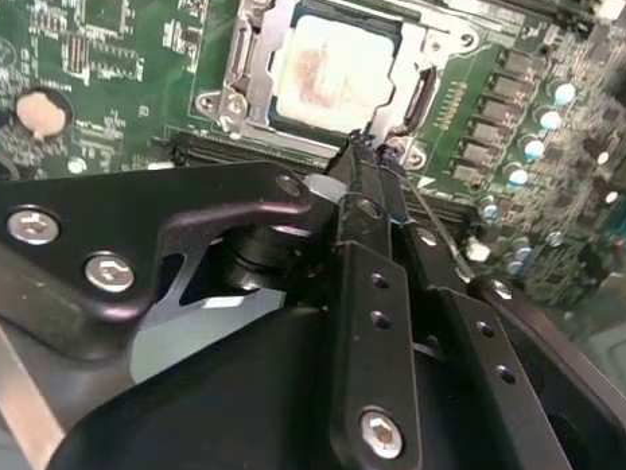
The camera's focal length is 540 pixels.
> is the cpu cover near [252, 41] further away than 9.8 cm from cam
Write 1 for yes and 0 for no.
1
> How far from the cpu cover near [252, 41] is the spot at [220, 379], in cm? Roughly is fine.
16 cm
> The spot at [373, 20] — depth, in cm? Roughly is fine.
20 cm
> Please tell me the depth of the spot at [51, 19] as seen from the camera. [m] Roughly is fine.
0.20 m
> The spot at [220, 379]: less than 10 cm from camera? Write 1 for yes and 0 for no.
1
